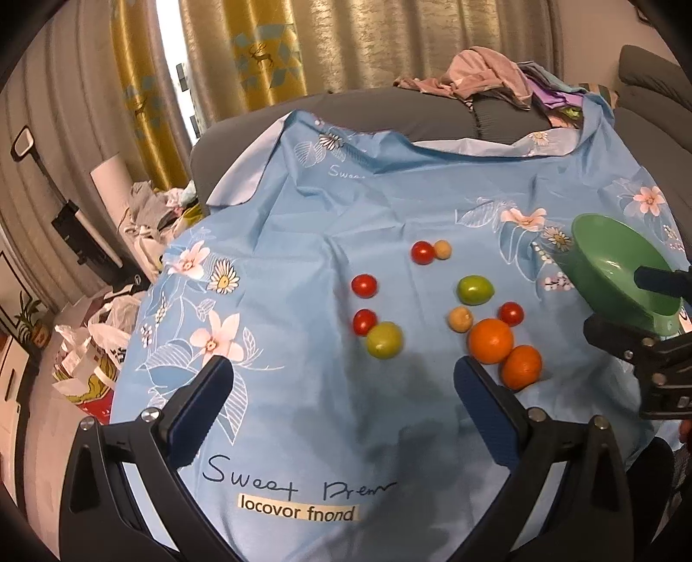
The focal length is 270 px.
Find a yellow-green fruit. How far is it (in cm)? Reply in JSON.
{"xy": [385, 338], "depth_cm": 23.7}
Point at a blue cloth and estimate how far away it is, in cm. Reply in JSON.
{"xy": [328, 428], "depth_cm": 20.3}
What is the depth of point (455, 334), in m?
0.259
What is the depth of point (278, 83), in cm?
76.3
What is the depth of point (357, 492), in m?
0.155
